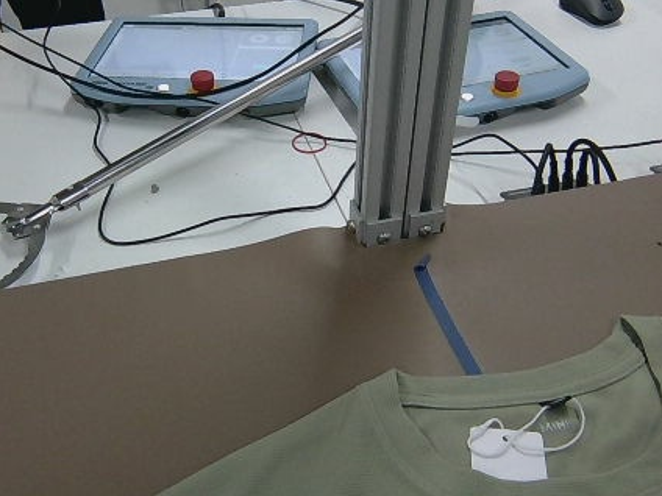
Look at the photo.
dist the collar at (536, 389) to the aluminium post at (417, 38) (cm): 22.5
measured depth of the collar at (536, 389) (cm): 44.8
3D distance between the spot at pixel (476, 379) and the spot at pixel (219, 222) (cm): 36.4
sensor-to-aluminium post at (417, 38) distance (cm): 43.7
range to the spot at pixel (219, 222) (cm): 73.5
